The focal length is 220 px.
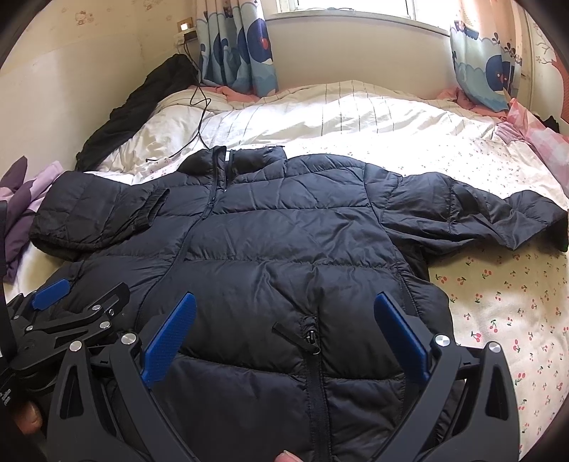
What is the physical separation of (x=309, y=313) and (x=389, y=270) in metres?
0.097

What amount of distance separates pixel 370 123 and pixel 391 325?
65.0 centimetres

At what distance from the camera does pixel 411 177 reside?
0.317 meters

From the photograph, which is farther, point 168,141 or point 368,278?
point 168,141

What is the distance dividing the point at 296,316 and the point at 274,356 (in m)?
0.041

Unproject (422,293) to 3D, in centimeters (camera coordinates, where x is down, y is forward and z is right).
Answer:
(5.9, 17.7, 13.7)

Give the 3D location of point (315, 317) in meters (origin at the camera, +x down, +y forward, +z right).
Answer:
(0.074, 0.180, 0.030)

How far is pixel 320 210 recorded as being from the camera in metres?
0.294

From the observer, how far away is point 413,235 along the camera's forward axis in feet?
0.783

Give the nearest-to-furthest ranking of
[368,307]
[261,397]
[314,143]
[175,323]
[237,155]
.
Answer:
1. [175,323]
2. [261,397]
3. [368,307]
4. [237,155]
5. [314,143]

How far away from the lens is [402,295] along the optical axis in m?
0.183

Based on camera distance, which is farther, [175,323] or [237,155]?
[237,155]

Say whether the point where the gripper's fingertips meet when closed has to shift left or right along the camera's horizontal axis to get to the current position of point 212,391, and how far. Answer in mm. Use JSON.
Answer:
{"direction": "left", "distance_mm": 57}

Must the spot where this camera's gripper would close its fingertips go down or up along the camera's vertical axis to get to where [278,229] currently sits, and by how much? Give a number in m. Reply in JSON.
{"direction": "up", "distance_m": 0.040}

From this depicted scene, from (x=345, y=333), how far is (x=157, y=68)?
1187mm

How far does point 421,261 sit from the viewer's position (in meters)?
0.214

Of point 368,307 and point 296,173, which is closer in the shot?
point 368,307

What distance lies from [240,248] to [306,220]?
0.091 metres

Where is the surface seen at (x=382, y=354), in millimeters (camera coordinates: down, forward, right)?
(98, 143, 81)

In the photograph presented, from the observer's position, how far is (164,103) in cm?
66.7

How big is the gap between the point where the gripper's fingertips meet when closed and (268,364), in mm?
74

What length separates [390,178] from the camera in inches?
13.12

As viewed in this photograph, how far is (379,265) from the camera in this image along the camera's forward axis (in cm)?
21.6

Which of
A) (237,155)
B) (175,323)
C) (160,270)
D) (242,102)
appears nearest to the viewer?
(175,323)

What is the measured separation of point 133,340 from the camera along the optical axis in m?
0.063

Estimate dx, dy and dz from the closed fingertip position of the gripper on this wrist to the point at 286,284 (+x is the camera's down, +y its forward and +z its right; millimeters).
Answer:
(13, 74, 3)

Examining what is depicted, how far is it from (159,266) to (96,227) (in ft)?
0.537
